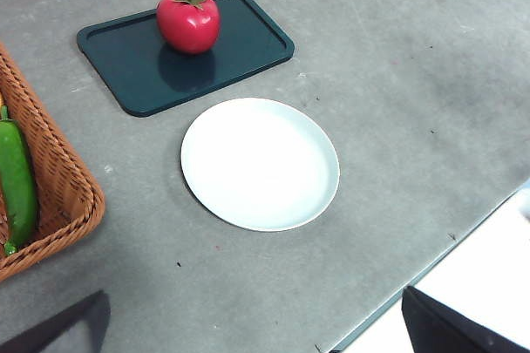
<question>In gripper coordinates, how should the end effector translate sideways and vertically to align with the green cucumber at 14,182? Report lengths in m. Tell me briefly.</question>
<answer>Go 0.23 metres left and 0.04 metres down.</answer>
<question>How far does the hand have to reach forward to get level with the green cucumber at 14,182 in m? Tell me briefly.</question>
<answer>Close to 0.25 metres.</answer>
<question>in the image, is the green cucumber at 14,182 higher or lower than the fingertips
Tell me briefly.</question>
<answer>In the image, the green cucumber at 14,182 appears higher than the fingertips.</answer>
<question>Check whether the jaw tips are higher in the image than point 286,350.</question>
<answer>Yes.</answer>
